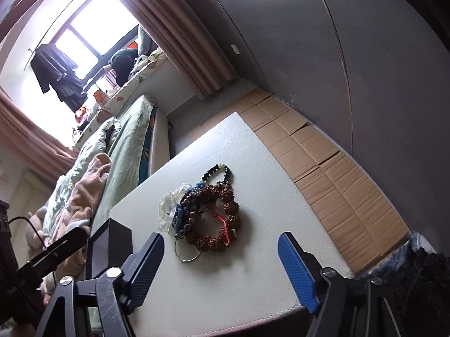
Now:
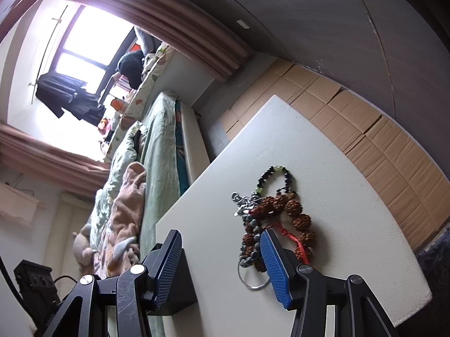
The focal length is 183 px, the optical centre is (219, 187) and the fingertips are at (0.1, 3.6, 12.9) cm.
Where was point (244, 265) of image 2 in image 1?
[178, 237]
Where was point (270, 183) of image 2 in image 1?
[213, 177]
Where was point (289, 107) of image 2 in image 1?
[243, 122]
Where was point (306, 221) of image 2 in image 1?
[234, 206]
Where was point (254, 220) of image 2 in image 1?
[193, 200]
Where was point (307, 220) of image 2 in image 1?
[234, 206]
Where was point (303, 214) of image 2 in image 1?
[233, 201]
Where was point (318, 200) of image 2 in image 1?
[250, 194]
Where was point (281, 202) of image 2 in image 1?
[217, 189]
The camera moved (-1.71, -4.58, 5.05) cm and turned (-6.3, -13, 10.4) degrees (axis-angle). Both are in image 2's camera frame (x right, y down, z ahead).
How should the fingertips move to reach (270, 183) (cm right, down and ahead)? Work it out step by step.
Match in image 1: (213, 177)
Lens distortion: small
With the camera's turn undone = (213, 177) rotated by (6.3, 13, -10.4) degrees = (251, 154)
Shift in y = 154 - 183 = -29 px
Pixels from centre = 154 - 187 = -33 px
Depth = (focal length * move down - pixels from centre * move ahead) / shift = (183 * (-4.58) - (-33) * 5.05) / (-29) = (-838.14 - (-166.65)) / (-29) = -671.49 / (-29) = 23.2 cm
Right of the camera = (x - centre x) * depth / focal length = (270 - 219) * 23.2 / 183 = 6.5 cm
Down from the camera = (y - centre y) * depth / focal length = (183 - 187) * 23.2 / 183 = -0.5 cm
From the fingertips = (right, down, depth) - fingertips = (6.5, -0.5, 23.2) - (0.1, 3.6, 12.9) = (6.4, -4.1, 10.3) cm
If I closed now, would that point be between the fingertips? no
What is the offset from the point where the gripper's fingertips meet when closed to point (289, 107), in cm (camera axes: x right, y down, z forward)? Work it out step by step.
Match in image 1: (243, 122)
Lens distortion: too large to triangulate
Depth ≈ 24.5 cm
Right of the camera ≈ 10.5 cm
Down from the camera ≈ -12.2 cm
From the fingertips = (right, down, depth) - fingertips = (10.5, -12.2, 24.5) - (0.1, 3.6, 12.9) = (10.4, -15.8, 11.6) cm
If I closed now, would that point be between the fingertips? no
